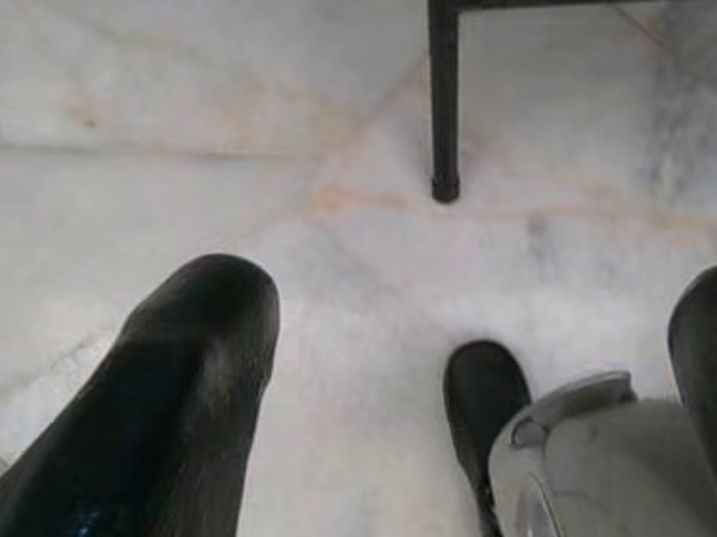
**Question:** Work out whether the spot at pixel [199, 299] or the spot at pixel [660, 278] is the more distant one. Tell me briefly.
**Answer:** The spot at pixel [660, 278], I'd say.

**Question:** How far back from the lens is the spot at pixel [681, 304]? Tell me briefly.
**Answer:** 10.1 centimeters.

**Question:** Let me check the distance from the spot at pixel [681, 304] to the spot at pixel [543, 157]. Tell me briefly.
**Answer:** I'd say 56.1 centimeters.

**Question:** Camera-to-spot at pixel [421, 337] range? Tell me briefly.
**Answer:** The depth is 63.4 centimeters.

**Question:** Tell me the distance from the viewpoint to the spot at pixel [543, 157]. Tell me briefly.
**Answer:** Estimated at 64.1 centimeters.

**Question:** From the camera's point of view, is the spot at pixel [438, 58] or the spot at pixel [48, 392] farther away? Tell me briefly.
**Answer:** The spot at pixel [48, 392] is more distant.

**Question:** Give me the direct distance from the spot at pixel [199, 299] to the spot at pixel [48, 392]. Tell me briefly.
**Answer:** Straight line: 62.2 centimeters.

